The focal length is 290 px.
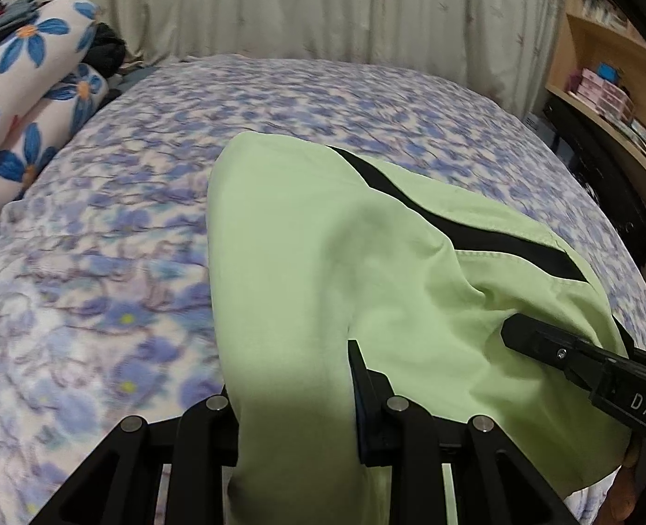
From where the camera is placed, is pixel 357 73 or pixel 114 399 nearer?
pixel 114 399

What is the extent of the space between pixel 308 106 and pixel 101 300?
549mm

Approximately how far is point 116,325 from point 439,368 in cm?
26.3

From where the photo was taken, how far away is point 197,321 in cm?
23.1

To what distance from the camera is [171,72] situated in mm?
769

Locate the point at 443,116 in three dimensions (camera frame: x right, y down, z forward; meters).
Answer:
(0.336, -0.401, 0.665)

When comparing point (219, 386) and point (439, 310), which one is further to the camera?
point (219, 386)

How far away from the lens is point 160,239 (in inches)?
11.51

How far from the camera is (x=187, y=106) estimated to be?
0.55 metres

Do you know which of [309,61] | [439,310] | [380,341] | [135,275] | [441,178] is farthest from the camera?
[309,61]

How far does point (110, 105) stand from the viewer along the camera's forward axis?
1.851ft

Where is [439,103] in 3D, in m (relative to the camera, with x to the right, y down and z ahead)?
(0.370, -0.496, 0.744)

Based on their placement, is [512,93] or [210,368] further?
[512,93]

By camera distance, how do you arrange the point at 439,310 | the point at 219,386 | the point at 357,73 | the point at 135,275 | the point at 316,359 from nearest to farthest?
1. the point at 316,359
2. the point at 439,310
3. the point at 219,386
4. the point at 135,275
5. the point at 357,73

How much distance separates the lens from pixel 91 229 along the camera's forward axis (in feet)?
0.94

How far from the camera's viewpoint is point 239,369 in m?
0.08

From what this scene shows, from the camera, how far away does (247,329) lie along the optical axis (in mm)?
86

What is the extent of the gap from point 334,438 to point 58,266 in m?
0.35

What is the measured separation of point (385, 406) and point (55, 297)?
0.34m

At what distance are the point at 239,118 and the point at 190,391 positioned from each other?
1.711 feet

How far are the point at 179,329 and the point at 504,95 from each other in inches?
60.06

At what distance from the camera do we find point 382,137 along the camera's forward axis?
513 mm

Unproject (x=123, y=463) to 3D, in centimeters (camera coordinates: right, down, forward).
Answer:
(-4.5, 4.6, 4.2)
